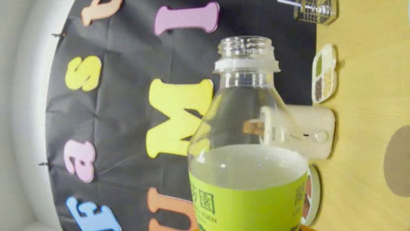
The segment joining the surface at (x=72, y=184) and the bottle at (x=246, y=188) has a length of 130.9 centimeters.
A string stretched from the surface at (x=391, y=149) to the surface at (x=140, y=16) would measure 109.9 centimeters.
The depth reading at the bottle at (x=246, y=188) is 9.1 centimeters.
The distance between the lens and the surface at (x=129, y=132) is 94.8 centimeters.
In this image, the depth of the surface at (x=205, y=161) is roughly 10.2 centimeters.
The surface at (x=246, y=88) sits 11.0 centimeters from the camera.
